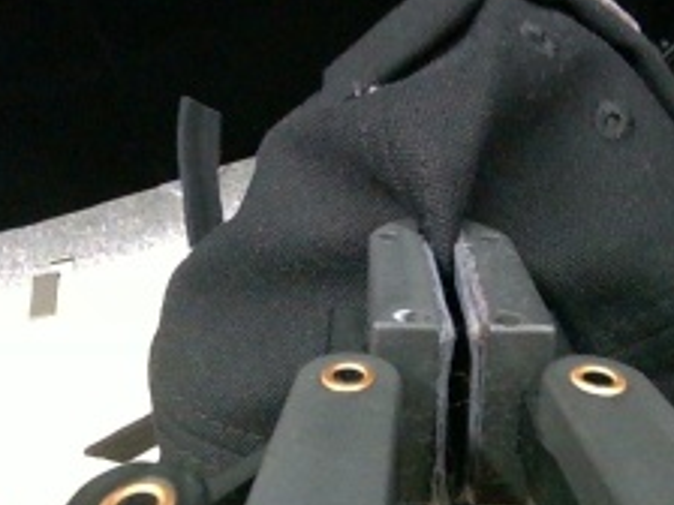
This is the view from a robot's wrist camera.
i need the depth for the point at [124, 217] Roughly 143.6 cm
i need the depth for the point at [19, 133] Roughly 112.8 cm
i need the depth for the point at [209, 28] Roughly 107.5 cm
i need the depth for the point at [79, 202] Roughly 127.9 cm
